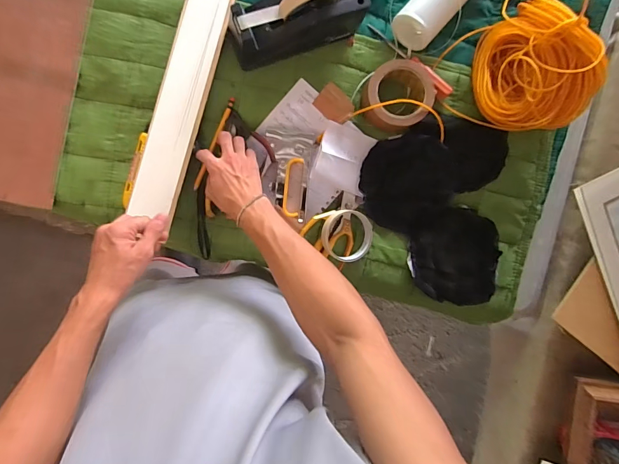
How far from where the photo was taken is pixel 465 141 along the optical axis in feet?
2.000

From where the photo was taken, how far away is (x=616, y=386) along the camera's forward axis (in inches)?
25.26

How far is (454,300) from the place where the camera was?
65.6cm

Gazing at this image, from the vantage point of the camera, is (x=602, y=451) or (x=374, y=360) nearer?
(x=374, y=360)

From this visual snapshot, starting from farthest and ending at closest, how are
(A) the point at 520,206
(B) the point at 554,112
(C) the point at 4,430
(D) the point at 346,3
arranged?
(A) the point at 520,206 → (B) the point at 554,112 → (D) the point at 346,3 → (C) the point at 4,430

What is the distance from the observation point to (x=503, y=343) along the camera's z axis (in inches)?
30.74

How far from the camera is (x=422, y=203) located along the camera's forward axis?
62.8cm

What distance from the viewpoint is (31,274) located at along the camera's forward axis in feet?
5.401

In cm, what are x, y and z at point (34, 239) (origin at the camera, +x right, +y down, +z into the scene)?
(-124.0, 3.1, 158.8)

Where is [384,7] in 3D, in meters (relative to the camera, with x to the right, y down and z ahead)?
(0.126, -0.379, 0.593)

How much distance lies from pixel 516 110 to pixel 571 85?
0.084 m

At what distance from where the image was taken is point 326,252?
0.611 metres

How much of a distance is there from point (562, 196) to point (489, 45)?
29.8cm

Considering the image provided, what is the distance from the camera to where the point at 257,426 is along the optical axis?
30.5cm

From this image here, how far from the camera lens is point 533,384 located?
2.301 ft

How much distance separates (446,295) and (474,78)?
369 mm

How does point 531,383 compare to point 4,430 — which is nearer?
point 4,430

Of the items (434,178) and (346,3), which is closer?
(346,3)

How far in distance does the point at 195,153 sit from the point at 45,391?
0.360 metres

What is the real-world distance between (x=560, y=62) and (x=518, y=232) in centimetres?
27.5

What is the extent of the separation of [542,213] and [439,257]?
208 mm

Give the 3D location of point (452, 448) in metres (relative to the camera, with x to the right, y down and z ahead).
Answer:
(0.104, 0.158, 0.292)

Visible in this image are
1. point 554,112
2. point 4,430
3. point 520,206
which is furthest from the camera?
point 520,206
